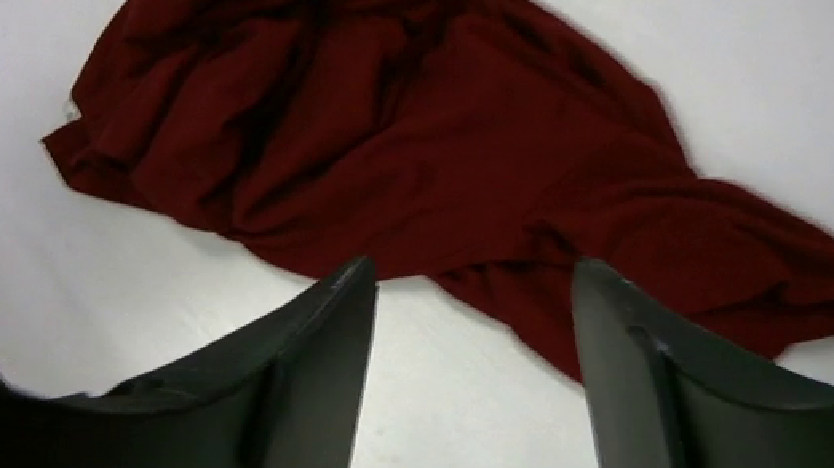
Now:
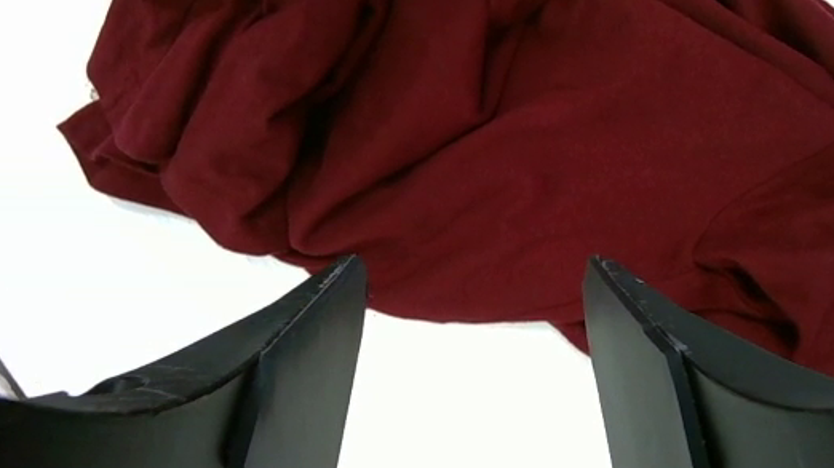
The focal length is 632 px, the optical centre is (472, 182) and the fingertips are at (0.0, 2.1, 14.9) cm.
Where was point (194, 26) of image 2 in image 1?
[164, 61]
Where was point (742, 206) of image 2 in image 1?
[555, 187]
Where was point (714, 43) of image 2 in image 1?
[536, 78]
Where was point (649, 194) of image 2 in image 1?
[493, 180]
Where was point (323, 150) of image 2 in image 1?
[262, 152]
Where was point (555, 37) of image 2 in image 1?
[430, 73]
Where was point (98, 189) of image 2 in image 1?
[72, 188]
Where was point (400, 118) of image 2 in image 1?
[319, 128]
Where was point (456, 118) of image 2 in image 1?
[359, 128]
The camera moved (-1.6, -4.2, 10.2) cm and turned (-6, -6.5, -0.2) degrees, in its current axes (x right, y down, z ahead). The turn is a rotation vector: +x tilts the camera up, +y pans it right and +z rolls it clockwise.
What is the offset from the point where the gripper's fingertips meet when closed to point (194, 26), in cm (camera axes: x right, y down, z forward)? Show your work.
Match in image 1: (164, 61)
Lens distortion: small
Corrected for the turn = (164, 61) rotated by (6, 6.5, 0.2) degrees = (243, -3)
Parallax in x = 243 - 194 = 49 px
Pixels from centre = 243 - 472 = -229 px
Depth = (focal length × move right - pixels from centre × move ahead) / parallax = (632 × (-1.6) - (-229) × 10.2) / 49 = (-1011.2 - (-2335.8)) / 49 = 1324.6 / 49 = 27.0 cm
Right of the camera = (x - centre x) × depth / focal length = (194 - 472) × 27.0 / 632 = -11.9 cm
Down from the camera = (y - centre y) × depth / focal length = (26 - 182) × 27.0 / 632 = -6.7 cm
From the fingertips = (right, down, depth) - fingertips = (-11.9, -6.7, 27.0) - (0.0, 2.1, 14.9) = (-11.9, -8.8, 12.1) cm
Between the fingers? no
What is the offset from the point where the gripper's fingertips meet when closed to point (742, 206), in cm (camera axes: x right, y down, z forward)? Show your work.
Match in image 1: (555, 187)
Lens distortion: small
Corrected for the turn = (555, 187) rotated by (6, 6.5, 0.2) degrees = (630, 120)
Parallax in x = 630 - 742 = -112 px
Pixels from centre = 630 - 472 = 158 px
Depth = (focal length × move right - pixels from centre × move ahead) / parallax = (632 × (-1.6) - 158 × 10.2) / (-112) = (-1011.2 - 1611.6) / (-112) = -2622.8 / (-112) = 23.4 cm
Right of the camera = (x - centre x) × depth / focal length = (742 - 472) × 23.4 / 632 = 10.0 cm
Down from the camera = (y - centre y) × depth / focal length = (206 - 182) × 23.4 / 632 = 0.9 cm
From the fingertips = (right, down, depth) - fingertips = (10.0, 0.9, 23.4) - (0.0, 2.1, 14.9) = (10.0, -1.2, 8.5) cm
Between the fingers? no
